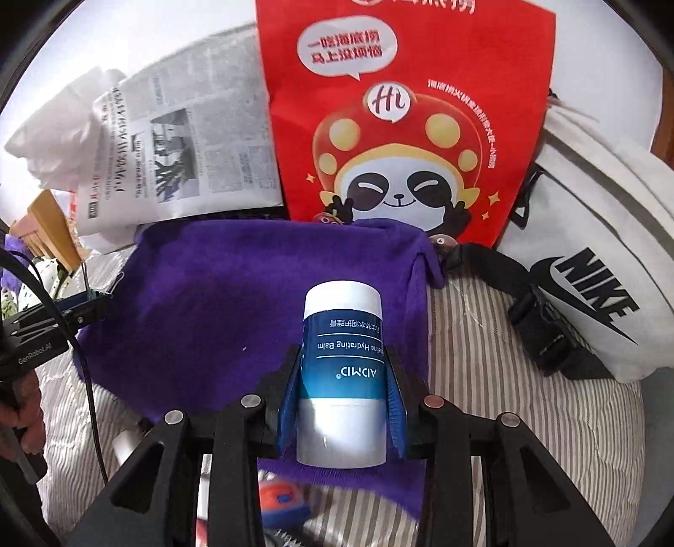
Check: pixel <224, 292> nearer than 58 centimeters to camera?
Yes.
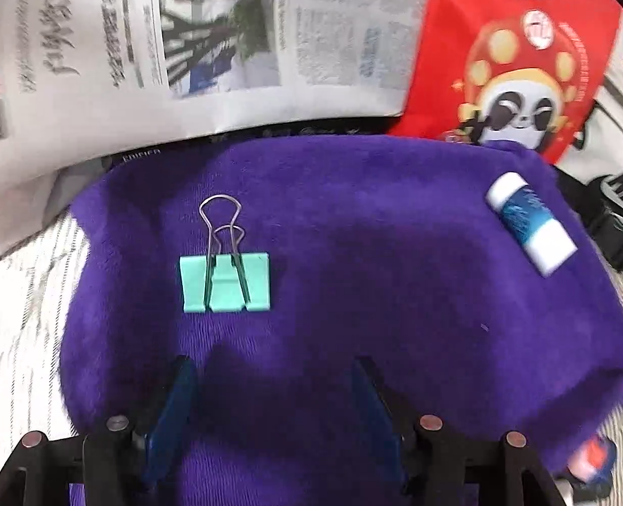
Check: the clip at <225, 284> nearer than 10 centimeters to camera?
No.
